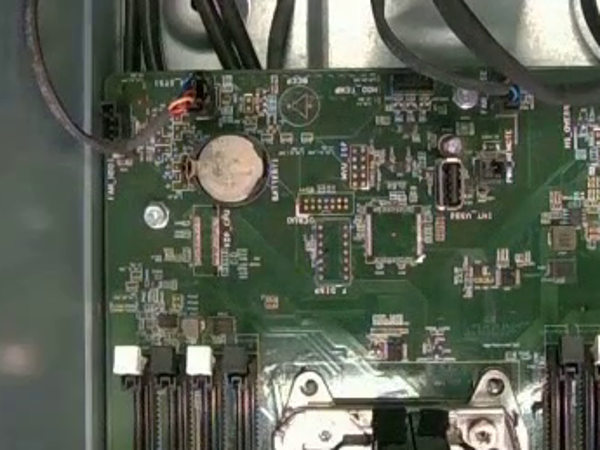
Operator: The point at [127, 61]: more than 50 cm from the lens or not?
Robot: no
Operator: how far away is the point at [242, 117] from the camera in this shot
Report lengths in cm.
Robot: 21.2 cm
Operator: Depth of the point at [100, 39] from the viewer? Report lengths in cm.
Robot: 21.5 cm
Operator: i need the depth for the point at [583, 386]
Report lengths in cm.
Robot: 20.0 cm
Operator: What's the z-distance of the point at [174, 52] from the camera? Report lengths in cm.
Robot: 22.9 cm
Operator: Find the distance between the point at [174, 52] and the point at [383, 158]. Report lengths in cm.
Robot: 7.9 cm
